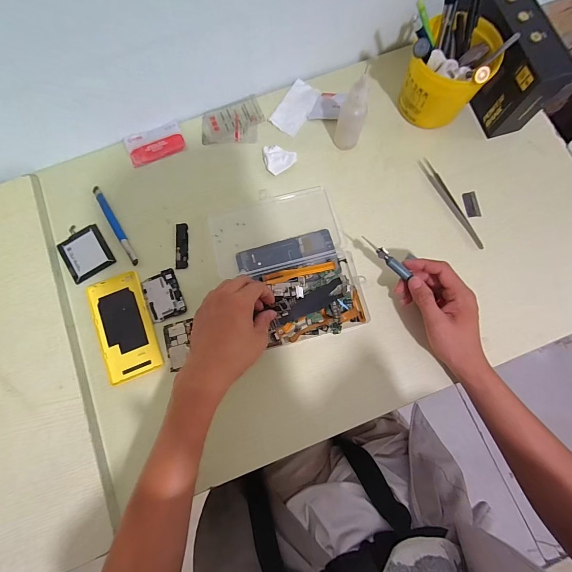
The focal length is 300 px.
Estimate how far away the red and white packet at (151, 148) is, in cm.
45.9
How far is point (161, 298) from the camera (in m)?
0.407
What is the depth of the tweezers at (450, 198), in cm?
43.3
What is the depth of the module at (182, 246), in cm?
42.3
